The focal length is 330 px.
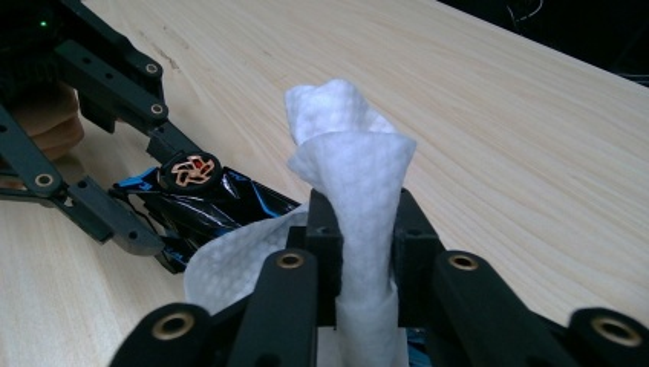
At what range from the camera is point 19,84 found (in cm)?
13.9

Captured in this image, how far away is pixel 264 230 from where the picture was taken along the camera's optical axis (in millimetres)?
101

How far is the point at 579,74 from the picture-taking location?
1.067ft

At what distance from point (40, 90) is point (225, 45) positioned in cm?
19.7

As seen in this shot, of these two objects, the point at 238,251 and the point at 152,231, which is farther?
the point at 152,231

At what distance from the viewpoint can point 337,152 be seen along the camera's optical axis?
8.7cm

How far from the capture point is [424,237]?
75 millimetres

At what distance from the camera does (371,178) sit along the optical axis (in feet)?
0.273

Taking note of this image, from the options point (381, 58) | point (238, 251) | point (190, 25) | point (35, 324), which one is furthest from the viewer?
point (190, 25)

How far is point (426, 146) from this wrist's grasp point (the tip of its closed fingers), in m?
0.154

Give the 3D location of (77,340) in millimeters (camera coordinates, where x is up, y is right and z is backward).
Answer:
(-71, -112, -150)

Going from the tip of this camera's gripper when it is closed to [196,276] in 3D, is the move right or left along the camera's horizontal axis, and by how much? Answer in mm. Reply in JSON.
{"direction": "left", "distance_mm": 46}

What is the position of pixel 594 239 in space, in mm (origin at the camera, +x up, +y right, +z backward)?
(-33, 163, -198)

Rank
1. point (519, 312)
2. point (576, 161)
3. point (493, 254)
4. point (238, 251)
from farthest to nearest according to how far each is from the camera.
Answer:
point (576, 161) → point (493, 254) → point (238, 251) → point (519, 312)

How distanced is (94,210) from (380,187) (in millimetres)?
111

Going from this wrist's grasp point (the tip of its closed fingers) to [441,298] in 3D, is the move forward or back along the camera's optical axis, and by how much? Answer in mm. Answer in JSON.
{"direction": "back", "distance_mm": 48}

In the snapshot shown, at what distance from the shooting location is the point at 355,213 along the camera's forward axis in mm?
82

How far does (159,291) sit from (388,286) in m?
0.134

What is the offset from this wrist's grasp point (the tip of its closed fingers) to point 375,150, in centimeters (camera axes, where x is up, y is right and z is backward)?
(1.7, 0.4, 2.7)

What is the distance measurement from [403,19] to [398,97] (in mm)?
161

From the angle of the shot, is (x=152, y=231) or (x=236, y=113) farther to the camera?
(x=236, y=113)

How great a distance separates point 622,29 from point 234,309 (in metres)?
1.647

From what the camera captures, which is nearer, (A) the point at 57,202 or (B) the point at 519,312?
(B) the point at 519,312

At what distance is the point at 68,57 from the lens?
0.139m

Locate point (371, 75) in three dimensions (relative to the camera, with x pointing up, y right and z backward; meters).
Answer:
(0.100, 0.044, -0.305)

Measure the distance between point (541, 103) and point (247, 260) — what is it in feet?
0.986

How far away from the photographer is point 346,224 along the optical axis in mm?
82
